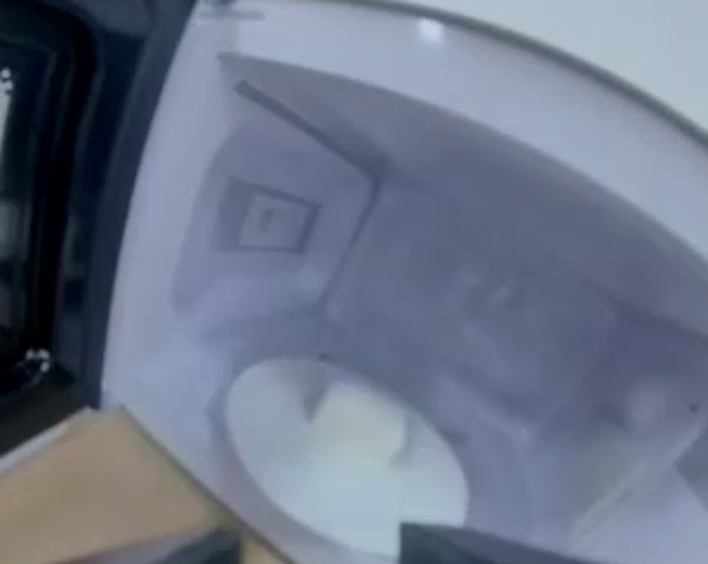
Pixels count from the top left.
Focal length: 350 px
Q1. Tell me the distance from the camera to pixel (1, 501). Answer in cm.
A1. 10.1 cm

Q2. How far back from the lens is pixel (525, 417) in cm?
A2. 33.7 cm

Q3. From the camera, how far is the white plate at (295, 475) in cm?
A3. 15.1 cm

